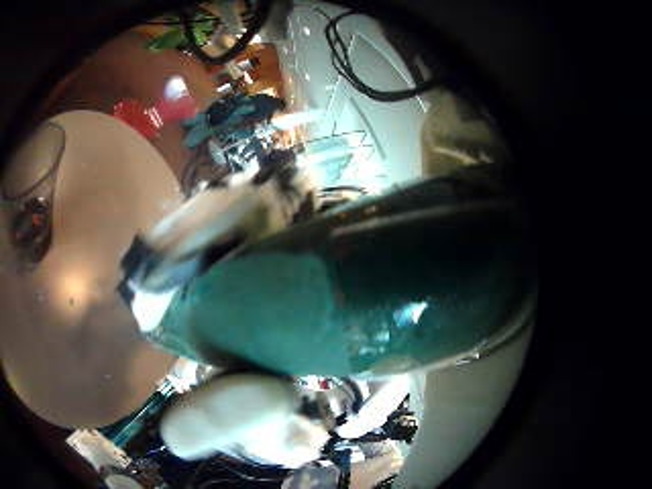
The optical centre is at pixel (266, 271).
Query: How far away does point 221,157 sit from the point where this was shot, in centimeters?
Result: 259.8 centimeters
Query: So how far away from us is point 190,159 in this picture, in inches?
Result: 67.7 inches
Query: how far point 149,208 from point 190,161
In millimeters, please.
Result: 1988 millimeters
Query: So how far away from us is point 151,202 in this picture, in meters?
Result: 0.415 meters
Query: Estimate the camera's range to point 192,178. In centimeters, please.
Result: 173.8 centimeters
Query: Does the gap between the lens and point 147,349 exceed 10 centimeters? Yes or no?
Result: yes
